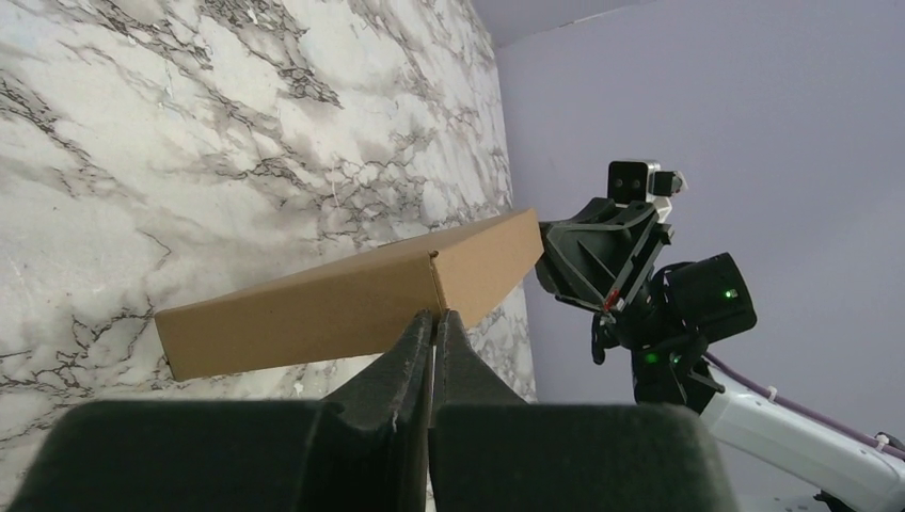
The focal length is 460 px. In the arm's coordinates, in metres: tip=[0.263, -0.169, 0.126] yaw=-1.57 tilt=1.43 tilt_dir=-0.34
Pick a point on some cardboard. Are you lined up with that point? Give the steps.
Cardboard: pixel (334, 312)
Where the gripper would land if lowered vertically: (325, 329)
Error right in the picture ~ -0.005 m
Error up in the picture ~ 0.004 m
Picture right, in the arm's axes = (cos(yaw), sin(yaw)) = (cos(-1.57), sin(-1.57)) = (0.001, -1.000)
Picture up, in the arm's axes = (-sin(yaw), cos(yaw)) = (1.000, 0.001)
Move = error right * picture right + error up * picture up = -0.005 * (0.001, -1.000) + 0.004 * (1.000, 0.001) = (0.004, 0.005) m
Goal = tip + move = (0.263, -0.169) + (0.004, 0.005) = (0.267, -0.164) m
Length of the move = sqrt(0.004**2 + 0.005**2) = 0.006 m
Lined up (within 0.02 m)? 0.006 < 0.02, so yes
